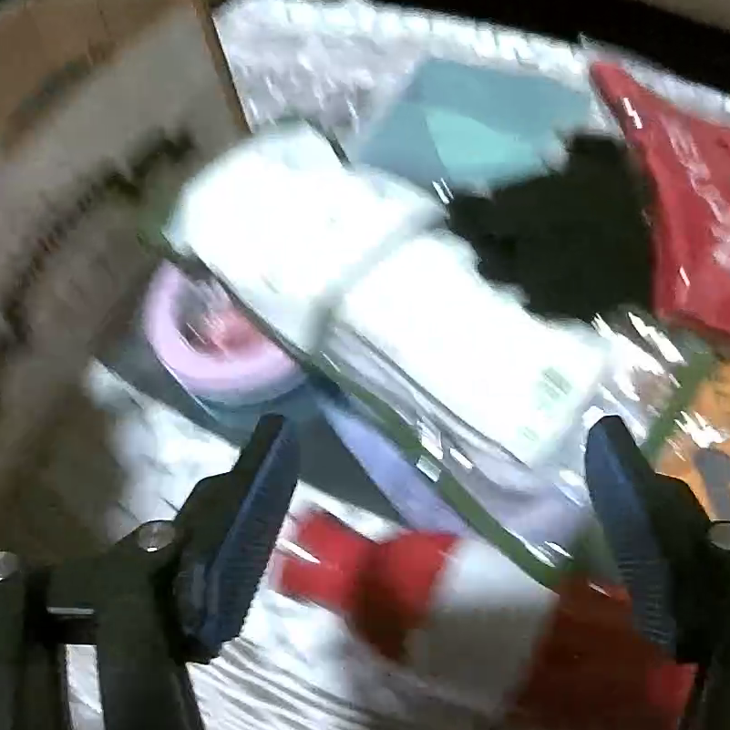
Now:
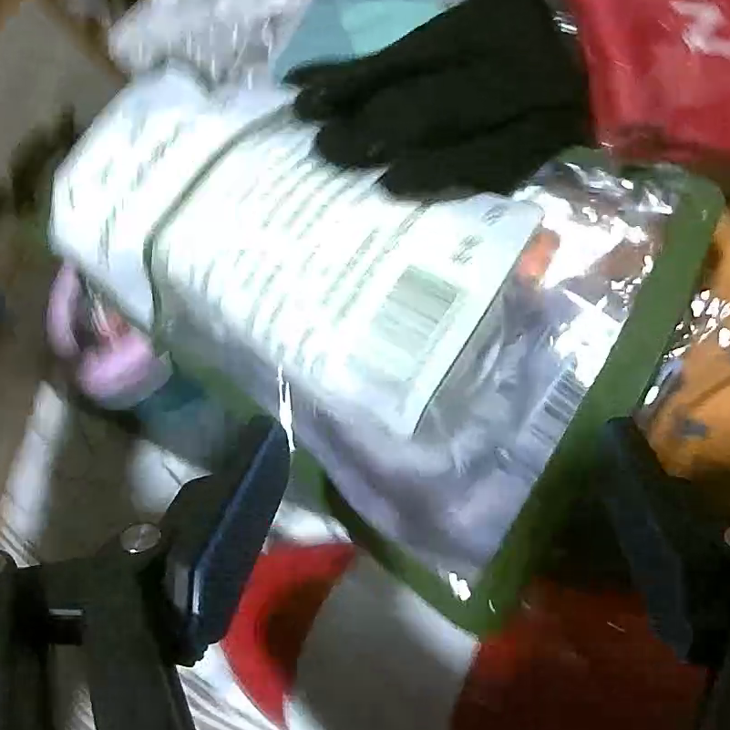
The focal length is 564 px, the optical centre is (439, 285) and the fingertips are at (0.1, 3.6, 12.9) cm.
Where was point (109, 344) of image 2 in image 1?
[216, 347]
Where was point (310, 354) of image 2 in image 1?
[465, 403]
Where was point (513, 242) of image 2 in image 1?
[604, 363]
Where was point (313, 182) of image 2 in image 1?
[475, 290]
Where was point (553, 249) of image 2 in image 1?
[612, 368]
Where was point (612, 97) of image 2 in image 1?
[671, 288]
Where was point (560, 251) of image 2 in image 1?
[615, 370]
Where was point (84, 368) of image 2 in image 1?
[185, 360]
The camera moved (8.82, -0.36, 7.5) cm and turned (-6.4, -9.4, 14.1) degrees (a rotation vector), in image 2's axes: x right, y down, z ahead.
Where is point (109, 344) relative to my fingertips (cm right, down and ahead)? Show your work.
In image 1: (216, 347)
Lens distortion: too large to triangulate
Depth by eye ≈ 21.2 cm
Right of the camera ≈ -14.2 cm
Down from the camera ≈ 2.6 cm
From the fingertips = (right, down, depth) - fingertips = (-14.2, 2.6, 21.2) - (0.1, 3.6, 12.9) = (-14.3, -1.0, 8.3) cm
Is that point where the fingertips would close? no
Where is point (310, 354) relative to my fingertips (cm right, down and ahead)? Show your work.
In image 1: (465, 403)
Lens distortion: small
With the camera's turn undone = (465, 403) rotated by (6.4, 9.4, -14.1) degrees = (578, 320)
Shift in x = 578 - 310 = 268 px
Pixels from centre = 578 - 439 = 139 px
Depth = (focal length · move right - pixels from centre · move ahead) / shift = (564 · 8.82 - 139 · 7.5) / 268 = (4974.48 - 1042.5) / 268 = 3931.98 / 268 = 14.7 cm
Right of the camera = (x - centre x) · depth / focal length = (310 - 439) · 14.7 / 564 = -3.4 cm
Down from the camera = (y - centre y) · depth / focal length = (354 - 285) · 14.7 / 564 = 1.8 cm
From the fingertips = (right, down, depth) - fingertips = (-3.4, 1.8, 14.7) - (0.1, 3.6, 12.9) = (-3.5, -1.8, 1.8) cm
Is that point where the fingertips would close? no
